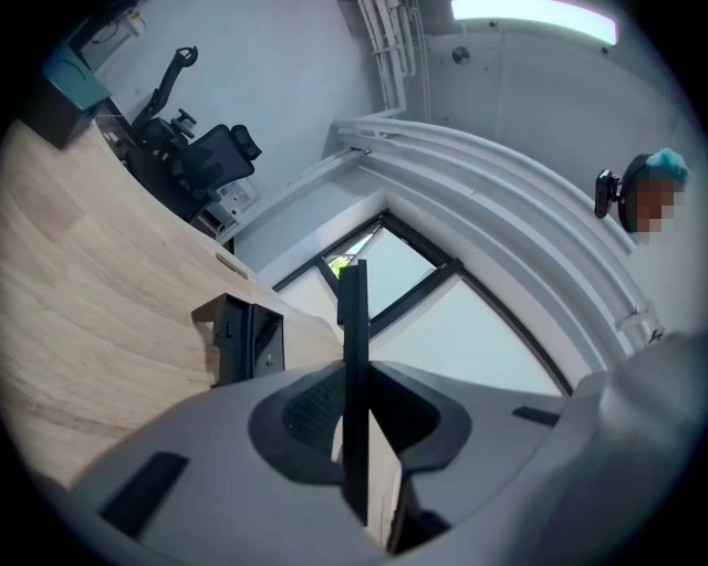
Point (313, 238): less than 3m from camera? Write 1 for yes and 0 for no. 1
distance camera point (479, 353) 90.8cm
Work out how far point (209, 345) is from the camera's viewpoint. 19.1cm
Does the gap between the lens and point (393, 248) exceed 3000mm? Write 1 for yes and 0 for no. 0
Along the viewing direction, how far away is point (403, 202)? 129.7cm
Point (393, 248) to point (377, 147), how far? 97.5cm
